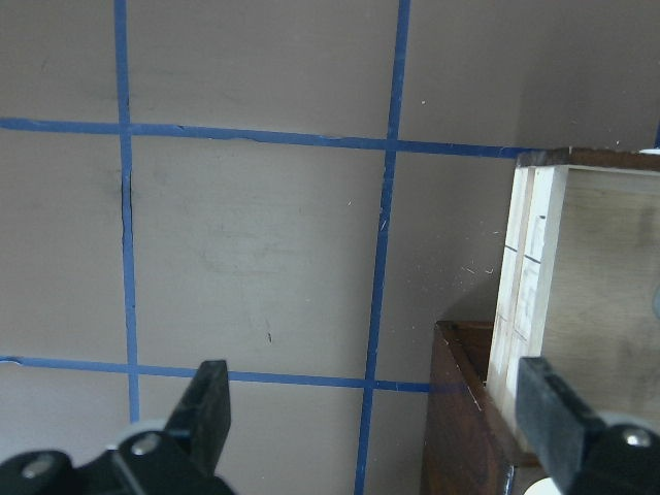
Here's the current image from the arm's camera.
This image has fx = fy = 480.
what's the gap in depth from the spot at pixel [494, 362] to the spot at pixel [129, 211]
104 millimeters
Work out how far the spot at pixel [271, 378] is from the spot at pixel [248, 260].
124 millimeters
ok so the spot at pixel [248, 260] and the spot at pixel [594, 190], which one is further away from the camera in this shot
the spot at pixel [248, 260]
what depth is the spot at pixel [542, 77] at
417 millimeters
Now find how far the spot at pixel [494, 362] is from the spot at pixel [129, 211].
341 millimeters
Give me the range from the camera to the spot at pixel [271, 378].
482 millimeters
